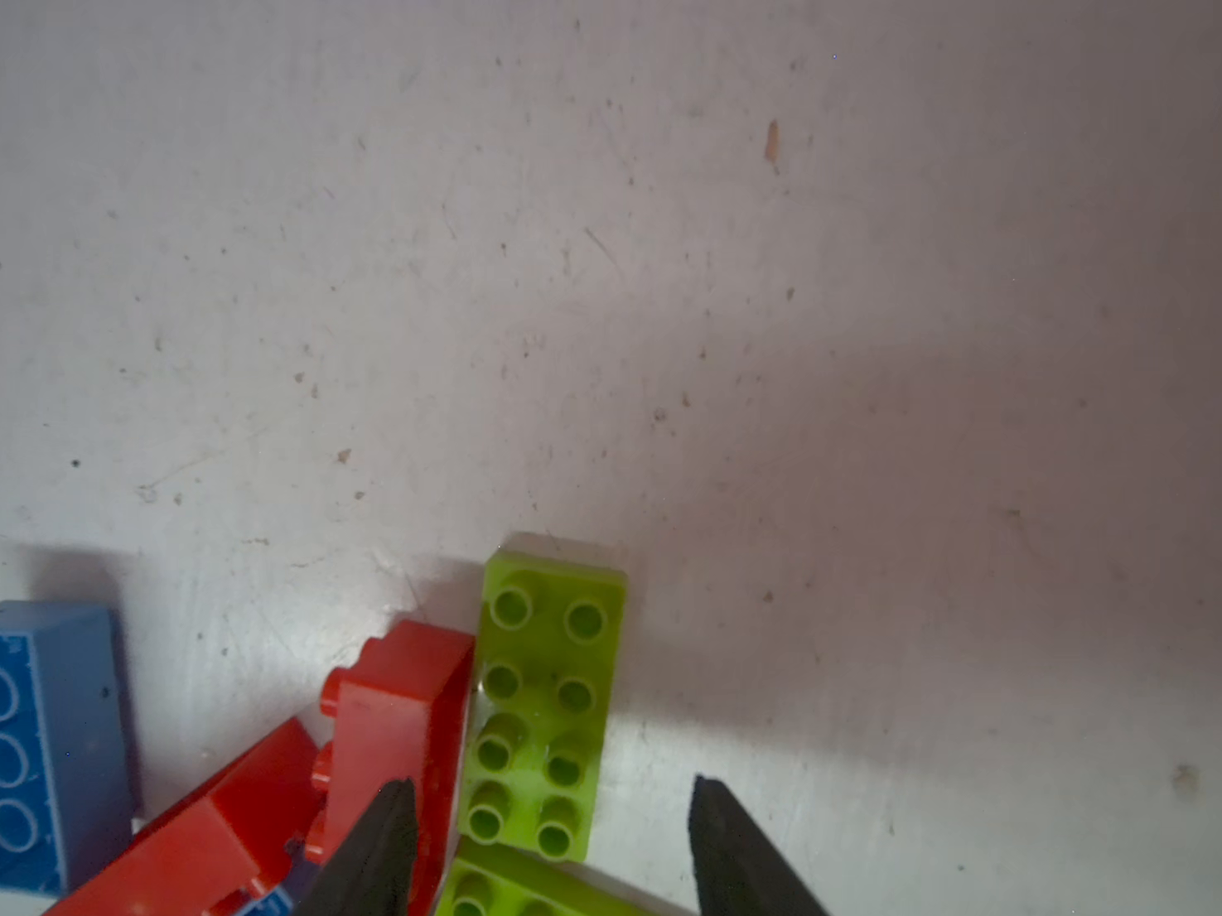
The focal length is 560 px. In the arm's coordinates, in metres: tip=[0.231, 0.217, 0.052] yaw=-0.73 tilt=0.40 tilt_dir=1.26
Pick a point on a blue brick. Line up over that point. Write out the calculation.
Blue brick: pixel (26, 691)
Going straight down, the gripper lands at: (562, 724)
Offset right in the picture ≈ -0.127 m
Offset up in the picture ≈ 0.003 m
Picture right, in the arm's axes = (cos(yaw), sin(yaw)) = (cos(-0.73), sin(-0.73)) = (0.745, -0.667)
Picture up, in the arm's axes = (-sin(yaw), cos(yaw)) = (0.667, 0.745)
Move = offset right × picture right + offset up × picture up = -0.127 × (0.745, -0.667) + 0.003 × (0.667, 0.745) = (-0.093, 0.087) m
Goal = tip + move = (0.231, 0.217) + (-0.093, 0.087) = (0.138, 0.304) m
Distance to move = √((-0.093)² + 0.087²) = 0.127 m
Lined up before the move (within 0.02 m)? 0.127 ≥ 0.02, so no
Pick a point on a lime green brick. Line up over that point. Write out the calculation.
Lime green brick: pixel (552, 605)
Going straight down, the gripper lands at: (562, 724)
Offset right in the picture ≈ -0.002 m
Offset up in the picture ≈ 0.025 m
Picture right, in the arm's axes = (cos(yaw), sin(yaw)) = (cos(-0.73), sin(-0.73)) = (0.745, -0.667)
Picture up, in the arm's axes = (-sin(yaw), cos(yaw)) = (0.667, 0.745)
Move = offset right × picture right + offset up × picture up = -0.002 × (0.745, -0.667) + 0.025 × (0.667, 0.745) = (0.015, 0.020) m
Goal = tip + move = (0.231, 0.217) + (0.015, 0.020) = (0.246, 0.237) m
Distance to move = √(0.015² + 0.020²) = 0.025 m
Lined up before the move (within 0.02 m)? 0.025 ≥ 0.02, so no
